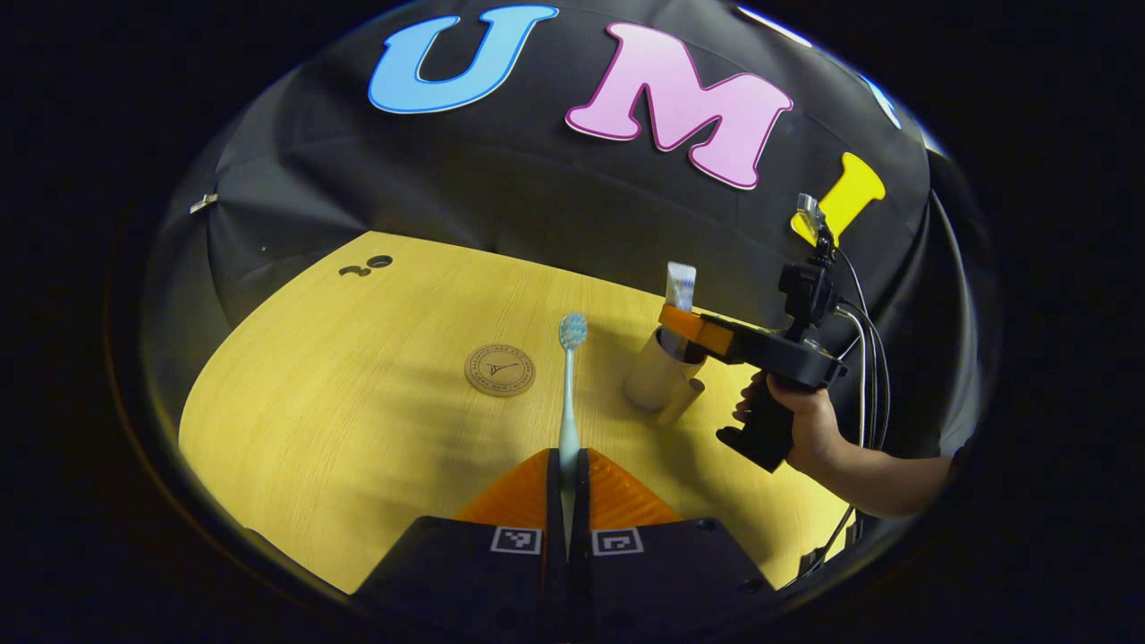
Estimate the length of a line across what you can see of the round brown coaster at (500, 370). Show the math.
Actual span ≈ 8.8 cm
Edges: (465, 370), (534, 370)
Apparent span = 534 - 465 = 69 px
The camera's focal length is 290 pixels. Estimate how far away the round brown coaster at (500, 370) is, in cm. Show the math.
Depth = focal length * actual span / apparent span = 290 * 8.8 / 69 = 37.0 cm
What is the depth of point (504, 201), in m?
0.474
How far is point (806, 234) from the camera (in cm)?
43.6
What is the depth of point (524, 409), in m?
0.311
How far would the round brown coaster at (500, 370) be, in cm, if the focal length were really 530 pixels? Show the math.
Depth = focal length * actual span / apparent span = 530 * 8.8 / 69 = 67.6 cm
